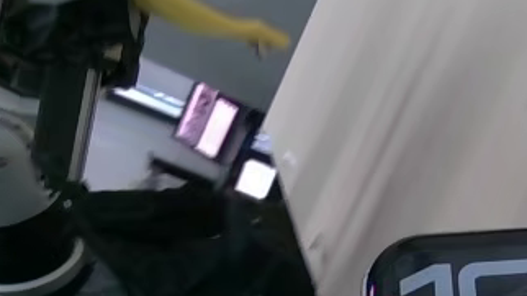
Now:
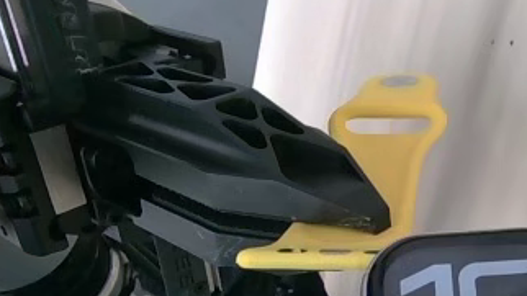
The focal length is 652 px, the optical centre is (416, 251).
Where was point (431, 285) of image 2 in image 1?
moved
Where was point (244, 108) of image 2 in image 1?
moved
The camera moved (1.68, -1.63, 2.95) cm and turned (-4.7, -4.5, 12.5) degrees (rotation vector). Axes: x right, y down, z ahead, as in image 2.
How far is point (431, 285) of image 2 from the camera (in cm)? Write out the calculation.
In image 1: it moved, so can't triangulate
Depth by eye: about 9.8 cm
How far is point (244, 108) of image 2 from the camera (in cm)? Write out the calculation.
In image 1: it moved, so can't triangulate
Depth by eye: about 12.2 cm
